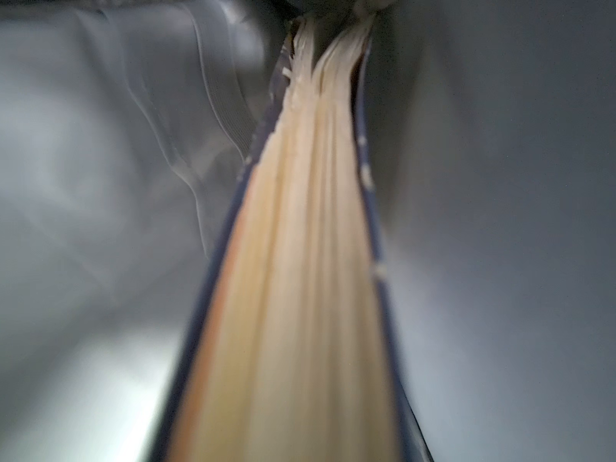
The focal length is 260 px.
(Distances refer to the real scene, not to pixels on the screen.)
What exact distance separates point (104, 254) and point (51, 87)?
8.3 centimetres

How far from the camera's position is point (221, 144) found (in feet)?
0.702

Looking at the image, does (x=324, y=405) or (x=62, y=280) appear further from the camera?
(x=62, y=280)

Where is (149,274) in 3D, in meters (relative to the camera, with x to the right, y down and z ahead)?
(-0.096, 0.024, 0.167)

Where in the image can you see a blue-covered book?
(303, 280)

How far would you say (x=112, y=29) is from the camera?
0.523 feet

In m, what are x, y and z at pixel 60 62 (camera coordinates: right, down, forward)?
(-0.129, -0.082, 0.140)

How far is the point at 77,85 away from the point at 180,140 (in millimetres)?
56

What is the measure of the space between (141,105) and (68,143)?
1.85 inches

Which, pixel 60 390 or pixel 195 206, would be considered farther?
pixel 195 206

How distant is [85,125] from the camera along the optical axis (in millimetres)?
147

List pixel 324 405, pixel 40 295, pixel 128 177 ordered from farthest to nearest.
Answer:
pixel 128 177 > pixel 40 295 > pixel 324 405

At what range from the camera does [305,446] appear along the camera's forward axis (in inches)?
2.51

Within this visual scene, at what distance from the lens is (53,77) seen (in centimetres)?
13.8

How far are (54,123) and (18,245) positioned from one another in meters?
0.059

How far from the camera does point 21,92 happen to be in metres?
0.129

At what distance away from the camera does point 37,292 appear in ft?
0.425

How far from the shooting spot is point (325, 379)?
3.10 inches
